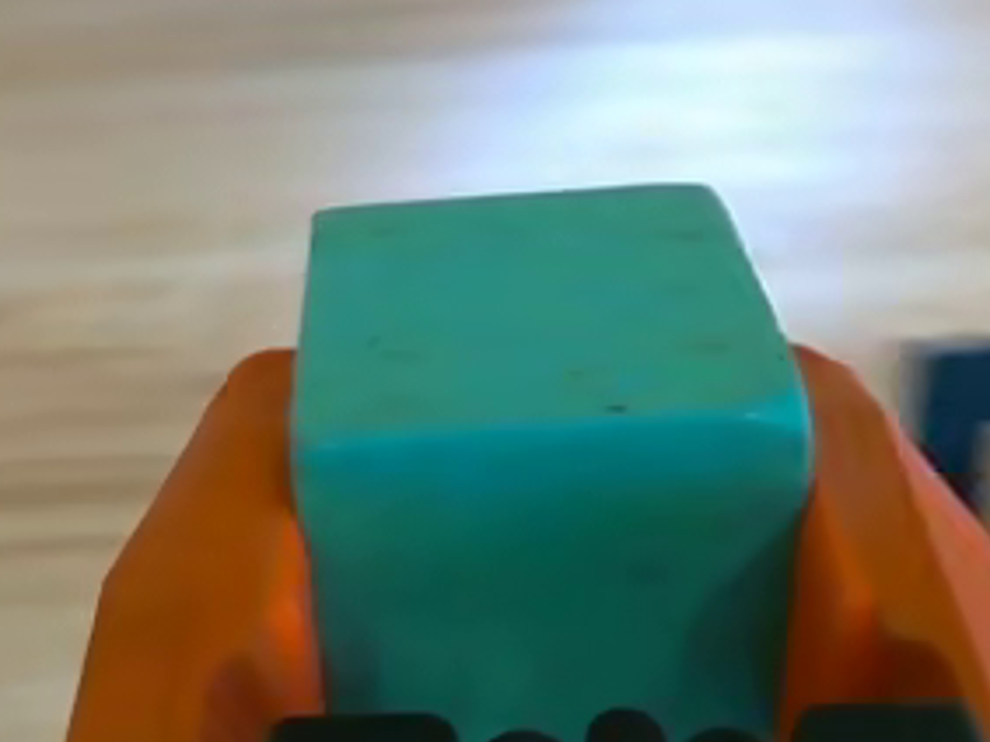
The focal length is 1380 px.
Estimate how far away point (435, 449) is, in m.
0.104
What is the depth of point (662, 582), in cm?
11.1
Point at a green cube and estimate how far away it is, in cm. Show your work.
Location: (543, 428)
Edge pixels: (299, 489), (812, 455)
Size in pixels = √((812 − 299)² + (489 − 455)²) = 514 px
Actual size ≈ 3.9 cm
Depth = focal length × actual size ÷ size in pixels = 1380 × 3.9 ÷ 514 = 10.5 cm
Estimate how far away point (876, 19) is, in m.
0.246
